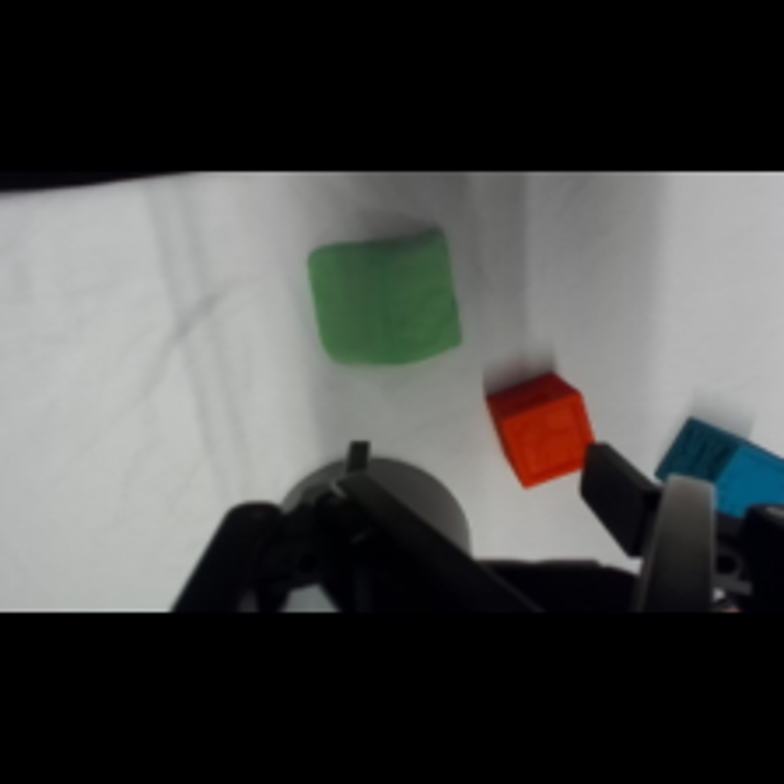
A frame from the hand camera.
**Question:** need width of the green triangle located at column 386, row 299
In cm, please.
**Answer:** 9

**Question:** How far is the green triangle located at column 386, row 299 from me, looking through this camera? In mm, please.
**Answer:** 281

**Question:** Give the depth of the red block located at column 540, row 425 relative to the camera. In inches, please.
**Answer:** 11

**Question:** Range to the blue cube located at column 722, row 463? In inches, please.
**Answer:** 12

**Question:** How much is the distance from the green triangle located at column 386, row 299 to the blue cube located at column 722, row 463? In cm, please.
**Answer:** 26

